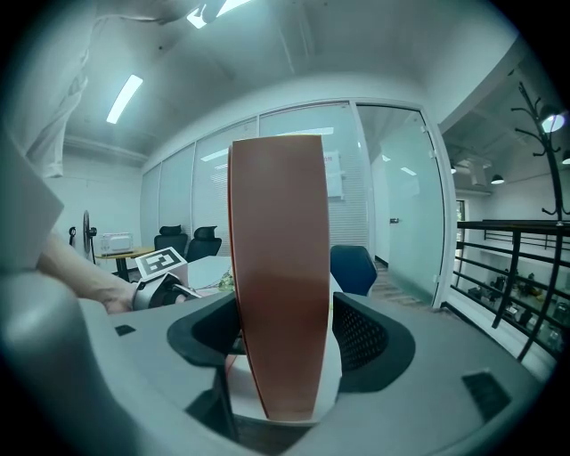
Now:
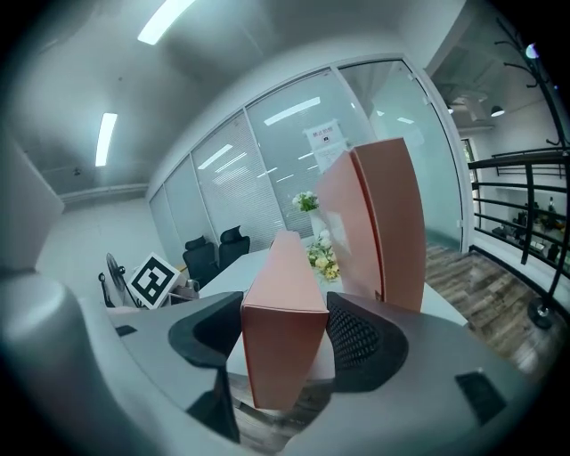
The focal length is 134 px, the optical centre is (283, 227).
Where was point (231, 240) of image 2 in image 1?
[204, 237]
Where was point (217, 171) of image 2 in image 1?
[217, 168]
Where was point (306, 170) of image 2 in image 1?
hidden
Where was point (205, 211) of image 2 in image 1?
[190, 202]
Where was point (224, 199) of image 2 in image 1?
[212, 196]
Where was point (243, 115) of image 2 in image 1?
[255, 122]
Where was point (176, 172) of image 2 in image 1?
[177, 155]
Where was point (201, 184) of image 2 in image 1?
[196, 175]
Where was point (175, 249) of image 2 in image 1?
[150, 230]
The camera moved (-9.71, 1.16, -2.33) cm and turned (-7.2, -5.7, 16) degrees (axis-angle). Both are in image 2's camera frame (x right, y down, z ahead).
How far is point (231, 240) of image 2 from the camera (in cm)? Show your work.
Match in image 1: (204, 237)
Lens distortion: too large to triangulate
Depth by eye: about 150.9 cm
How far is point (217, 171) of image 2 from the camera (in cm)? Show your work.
Match in image 1: (217, 168)
Lens distortion: too large to triangulate
Depth by eye: about 162.3 cm
